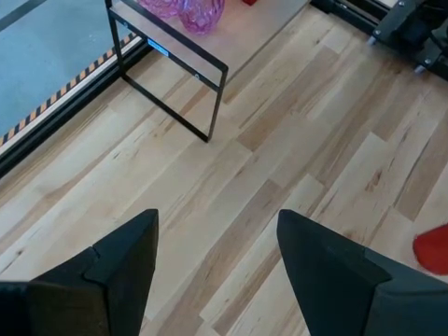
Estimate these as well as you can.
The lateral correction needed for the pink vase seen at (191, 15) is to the left.
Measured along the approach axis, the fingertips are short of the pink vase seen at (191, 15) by 12.8in.
